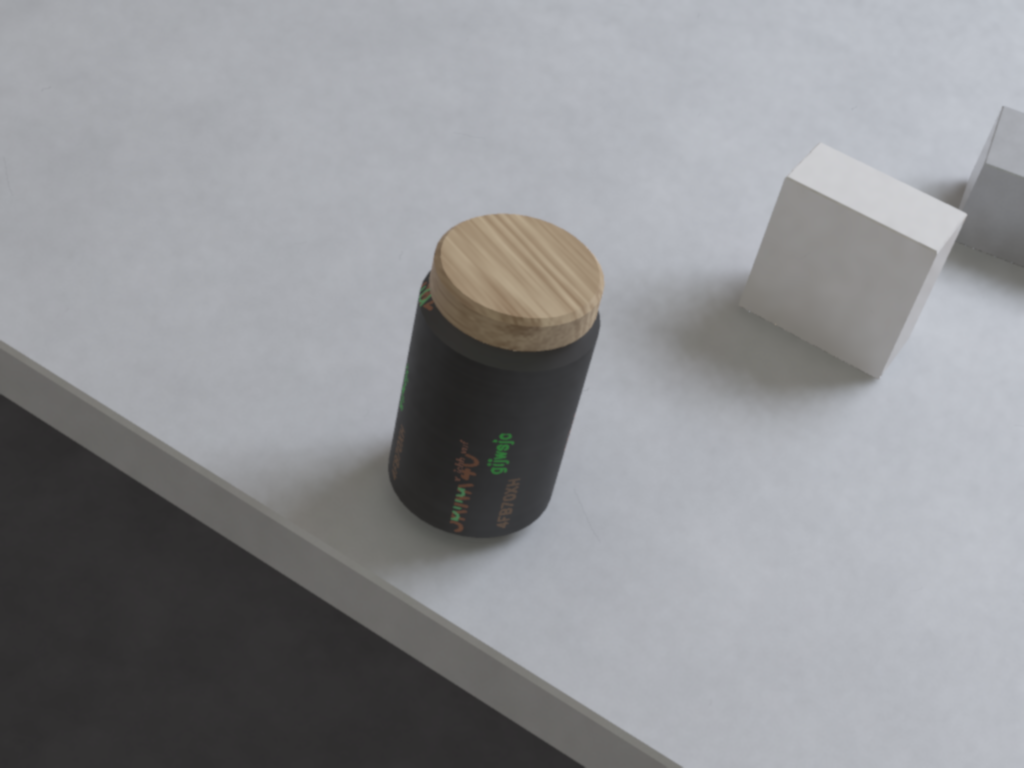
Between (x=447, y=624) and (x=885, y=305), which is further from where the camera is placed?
(x=885, y=305)

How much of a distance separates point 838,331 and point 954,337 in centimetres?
7.1

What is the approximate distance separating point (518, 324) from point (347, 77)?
327mm

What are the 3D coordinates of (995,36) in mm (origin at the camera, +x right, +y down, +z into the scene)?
(294, -211, 969)

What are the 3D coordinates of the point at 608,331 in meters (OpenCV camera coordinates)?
(0.043, -0.023, 0.703)

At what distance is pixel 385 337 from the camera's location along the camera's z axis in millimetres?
674

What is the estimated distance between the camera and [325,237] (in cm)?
71.5

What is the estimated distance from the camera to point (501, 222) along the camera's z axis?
0.560 meters

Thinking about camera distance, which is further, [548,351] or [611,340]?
[611,340]

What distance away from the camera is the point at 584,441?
65.0 cm

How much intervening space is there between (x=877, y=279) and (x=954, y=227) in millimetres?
38

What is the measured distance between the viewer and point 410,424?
22.68 inches

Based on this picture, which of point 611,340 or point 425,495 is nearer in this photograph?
point 425,495

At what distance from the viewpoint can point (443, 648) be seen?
578mm

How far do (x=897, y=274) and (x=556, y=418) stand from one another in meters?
0.196

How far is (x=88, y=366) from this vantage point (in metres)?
0.630

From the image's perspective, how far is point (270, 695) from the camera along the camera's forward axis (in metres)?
1.303
